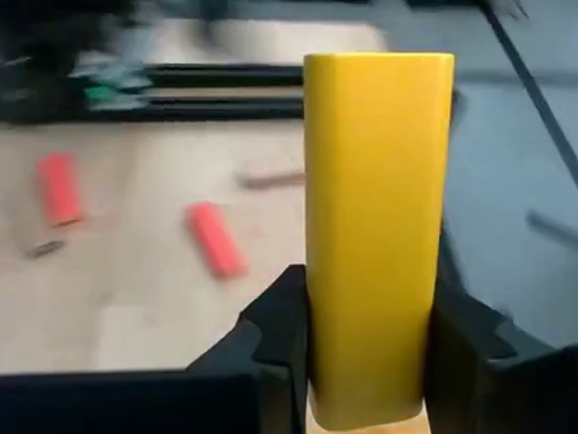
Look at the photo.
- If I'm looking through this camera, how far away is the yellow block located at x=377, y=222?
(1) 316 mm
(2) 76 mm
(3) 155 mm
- (2)
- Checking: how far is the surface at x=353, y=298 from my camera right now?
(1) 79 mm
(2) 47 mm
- (1)
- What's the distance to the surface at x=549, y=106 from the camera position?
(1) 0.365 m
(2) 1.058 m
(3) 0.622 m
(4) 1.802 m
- (4)
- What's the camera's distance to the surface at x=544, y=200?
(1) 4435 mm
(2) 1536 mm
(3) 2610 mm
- (2)
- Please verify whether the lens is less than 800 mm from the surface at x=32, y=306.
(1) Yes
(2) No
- (1)
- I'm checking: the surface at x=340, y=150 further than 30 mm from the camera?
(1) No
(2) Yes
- (2)
